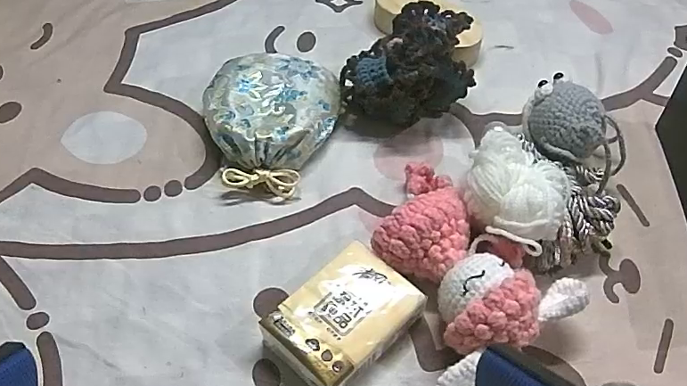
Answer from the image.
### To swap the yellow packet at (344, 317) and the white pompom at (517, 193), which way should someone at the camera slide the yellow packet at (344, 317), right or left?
right

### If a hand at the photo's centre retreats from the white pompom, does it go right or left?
left

